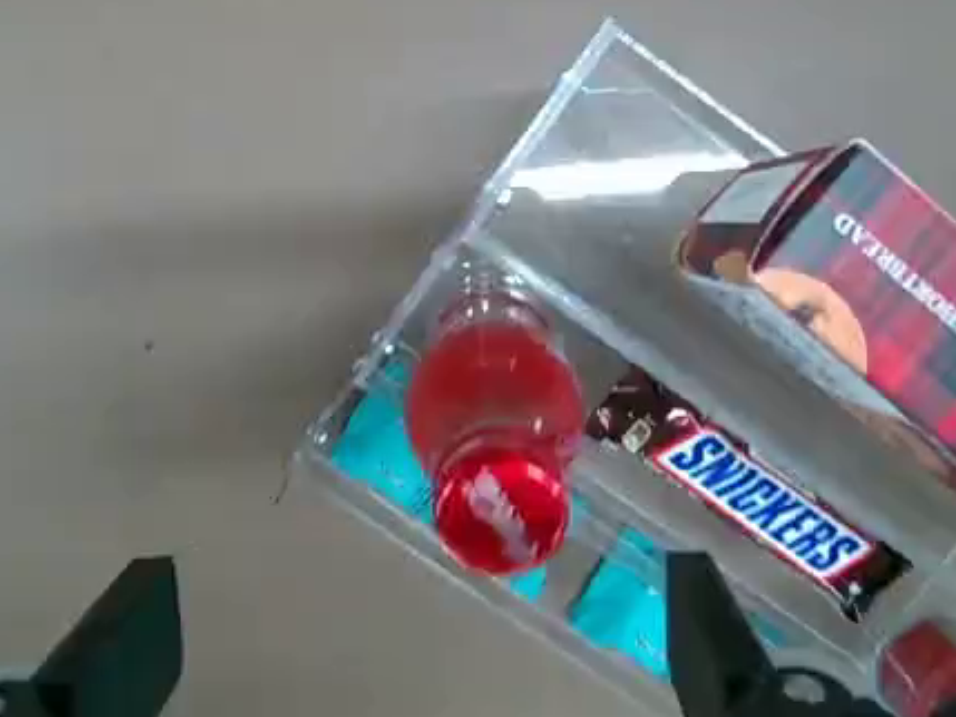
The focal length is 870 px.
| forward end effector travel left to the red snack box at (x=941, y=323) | 4.3 cm. |
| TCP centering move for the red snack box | Right 11.3 cm, up 3.6 cm. |
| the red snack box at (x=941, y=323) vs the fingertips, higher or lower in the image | Higher. |
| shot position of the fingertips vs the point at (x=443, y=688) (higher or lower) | Higher. |
